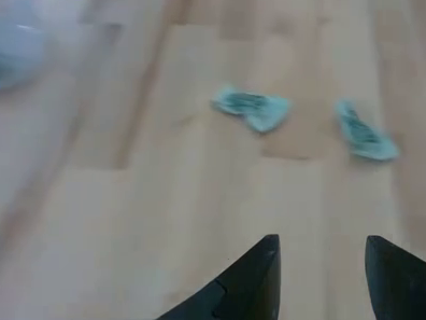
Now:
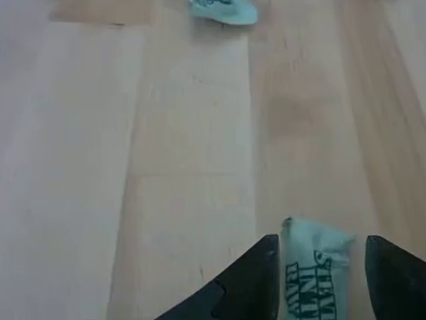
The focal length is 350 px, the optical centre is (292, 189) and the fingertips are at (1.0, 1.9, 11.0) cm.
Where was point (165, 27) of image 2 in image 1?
[333, 160]
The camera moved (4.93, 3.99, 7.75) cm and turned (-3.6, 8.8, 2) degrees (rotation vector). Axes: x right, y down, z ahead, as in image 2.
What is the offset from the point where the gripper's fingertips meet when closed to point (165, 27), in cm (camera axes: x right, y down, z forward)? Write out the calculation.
In image 1: (333, 160)
Lens distortion: small
Without the rotation = (333, 160) rotated by (3.6, -8.8, -2) degrees = (278, 137)
Shift in x = 278 - 165 = 113 px
Pixels from centre = 278 - 292 = -14 px
Depth = (focal length * move right - pixels from centre * move ahead) / shift = (350 * 4.93 - (-14) * 7.75) / 113 = (1725.5 - (-108.5)) / 113 = 1834 / 113 = 16.2 cm
Right of the camera = (x - centre x) * depth / focal length = (165 - 292) * 16.2 / 350 = -5.9 cm
Down from the camera = (y - centre y) * depth / focal length = (27 - 189) * 16.2 / 350 = -7.5 cm
Offset = (right, down, depth) - fingertips = (-5.9, -7.5, 16.2) - (1.0, 1.9, 11.0) = (-6.9, -9.4, 5.2) cm
Between the fingers? no
